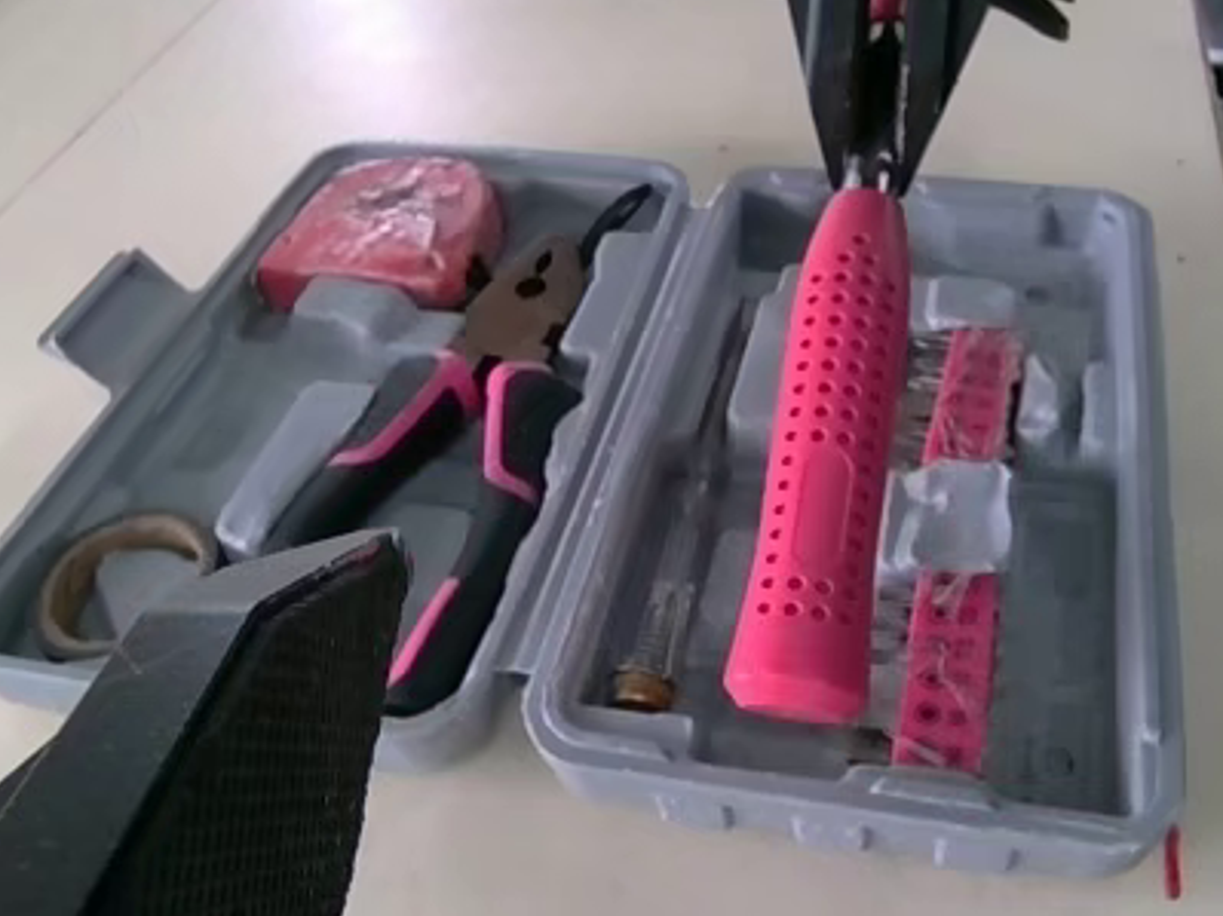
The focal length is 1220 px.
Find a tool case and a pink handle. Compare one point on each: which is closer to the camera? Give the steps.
Tool case: pixel (237, 393), depth ≈ 31.6 cm
Pink handle: pixel (795, 663), depth ≈ 19.7 cm
Compare the depths: 19.7 < 31.6
Answer: pink handle
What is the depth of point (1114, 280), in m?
0.322
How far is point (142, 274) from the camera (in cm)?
31.7
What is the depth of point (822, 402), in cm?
21.9
